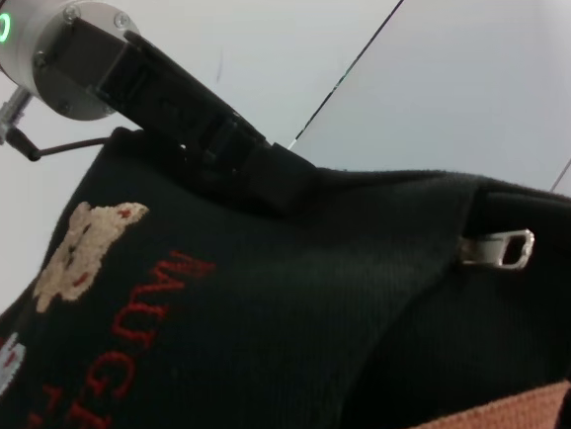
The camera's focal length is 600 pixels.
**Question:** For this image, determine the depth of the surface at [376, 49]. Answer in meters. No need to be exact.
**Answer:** 0.87 meters

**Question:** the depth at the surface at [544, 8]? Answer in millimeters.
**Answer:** 753 millimeters

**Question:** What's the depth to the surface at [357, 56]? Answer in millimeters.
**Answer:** 887 millimeters

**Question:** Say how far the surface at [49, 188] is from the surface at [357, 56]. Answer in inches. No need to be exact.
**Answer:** 18 inches

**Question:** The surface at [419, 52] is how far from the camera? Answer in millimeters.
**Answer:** 823 millimeters

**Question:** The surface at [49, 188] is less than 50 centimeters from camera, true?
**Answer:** No

